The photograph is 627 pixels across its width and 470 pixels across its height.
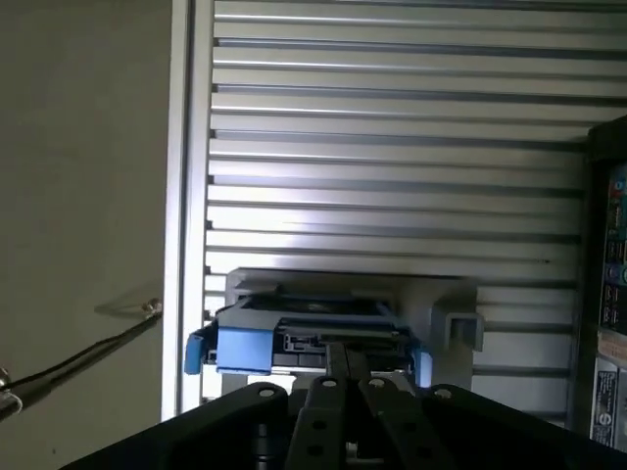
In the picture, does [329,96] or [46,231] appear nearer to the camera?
[329,96]

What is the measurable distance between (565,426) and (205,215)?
1.230ft

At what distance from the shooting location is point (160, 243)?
1140 millimetres

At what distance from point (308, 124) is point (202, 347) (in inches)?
8.96

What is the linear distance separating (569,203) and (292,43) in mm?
285

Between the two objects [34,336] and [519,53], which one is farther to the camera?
[34,336]

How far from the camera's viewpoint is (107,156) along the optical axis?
1.14 metres

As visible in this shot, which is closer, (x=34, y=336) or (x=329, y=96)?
(x=329, y=96)

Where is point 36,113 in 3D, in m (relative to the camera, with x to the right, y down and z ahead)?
(-0.839, -0.387, 1.164)

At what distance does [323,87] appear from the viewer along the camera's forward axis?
342mm

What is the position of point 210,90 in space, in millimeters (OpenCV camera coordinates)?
(-92, -134, 346)

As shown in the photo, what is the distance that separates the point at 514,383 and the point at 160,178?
3.471ft

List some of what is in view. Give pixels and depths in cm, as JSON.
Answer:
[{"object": "disk", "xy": [295, 338], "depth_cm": 18.9}]

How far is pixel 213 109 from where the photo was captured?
346 mm

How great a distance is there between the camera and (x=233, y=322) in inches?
7.55

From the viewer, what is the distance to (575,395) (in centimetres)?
33.9

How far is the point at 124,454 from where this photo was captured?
7.7 cm

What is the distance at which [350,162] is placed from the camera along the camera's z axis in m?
0.34
